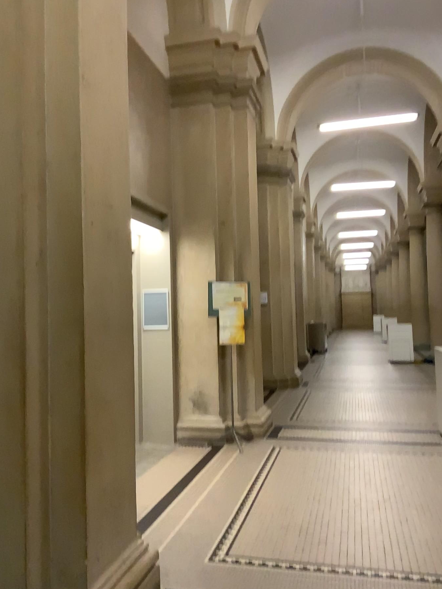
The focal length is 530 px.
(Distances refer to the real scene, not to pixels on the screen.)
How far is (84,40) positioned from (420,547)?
11.0 ft

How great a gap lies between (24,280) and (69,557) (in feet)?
4.00

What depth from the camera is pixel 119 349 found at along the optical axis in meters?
2.62

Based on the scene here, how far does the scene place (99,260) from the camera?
2.50 meters

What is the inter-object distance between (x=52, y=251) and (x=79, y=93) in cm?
73

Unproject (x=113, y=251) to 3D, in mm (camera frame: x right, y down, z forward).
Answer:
(-537, -219, 2640)

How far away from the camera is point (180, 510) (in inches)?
153

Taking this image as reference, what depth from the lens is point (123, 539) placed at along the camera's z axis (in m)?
2.58

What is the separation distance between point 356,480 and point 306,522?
0.96 m

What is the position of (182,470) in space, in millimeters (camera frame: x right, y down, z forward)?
(-345, 1603, 4824)

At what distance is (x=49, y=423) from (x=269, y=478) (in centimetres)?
272

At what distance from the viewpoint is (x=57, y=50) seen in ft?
7.79

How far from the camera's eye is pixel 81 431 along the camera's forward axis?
233cm

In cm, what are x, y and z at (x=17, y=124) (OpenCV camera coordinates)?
(-87, -72, 223)

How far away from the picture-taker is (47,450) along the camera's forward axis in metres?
2.32

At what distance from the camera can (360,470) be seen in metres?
4.68

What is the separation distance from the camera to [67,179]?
236cm

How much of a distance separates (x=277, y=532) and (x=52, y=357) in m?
2.06
